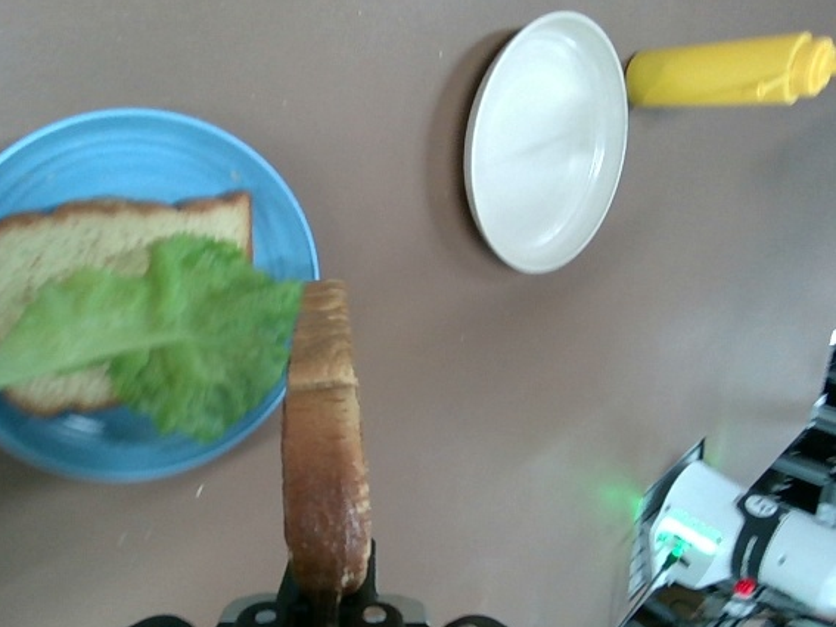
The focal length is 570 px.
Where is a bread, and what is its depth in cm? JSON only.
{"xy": [326, 499], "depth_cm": 12.0}
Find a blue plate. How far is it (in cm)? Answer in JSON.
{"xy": [146, 155], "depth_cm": 30.4}
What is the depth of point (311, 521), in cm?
12.1
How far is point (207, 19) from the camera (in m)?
0.308
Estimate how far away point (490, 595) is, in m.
0.677
